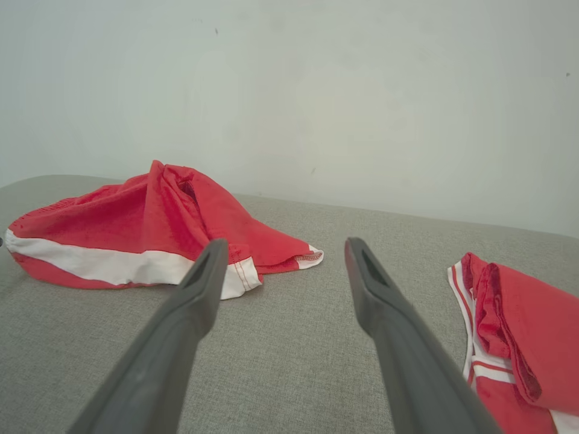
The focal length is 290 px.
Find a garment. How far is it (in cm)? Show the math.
Pixel: (120, 237)
Edges: (20, 217), (293, 237)
Size in the image = √((293 - 20)² + (237 - 217)²) = 274 px
Actual size ≈ 28.9 cm
Depth = focal length · actual size / size in the image = 290 · 28.9 / 274 = 30.6 cm
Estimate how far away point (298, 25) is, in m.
0.47
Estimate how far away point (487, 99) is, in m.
0.46
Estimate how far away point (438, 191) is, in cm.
55.7
